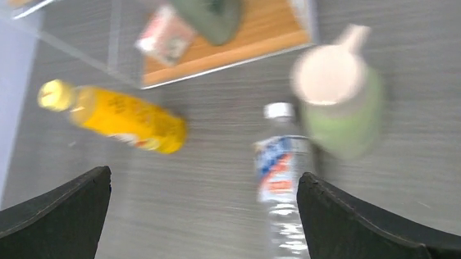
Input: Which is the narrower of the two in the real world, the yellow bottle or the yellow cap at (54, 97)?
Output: the yellow cap
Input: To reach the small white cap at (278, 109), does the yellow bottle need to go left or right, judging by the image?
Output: right
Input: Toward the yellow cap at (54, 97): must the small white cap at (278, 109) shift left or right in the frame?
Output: left
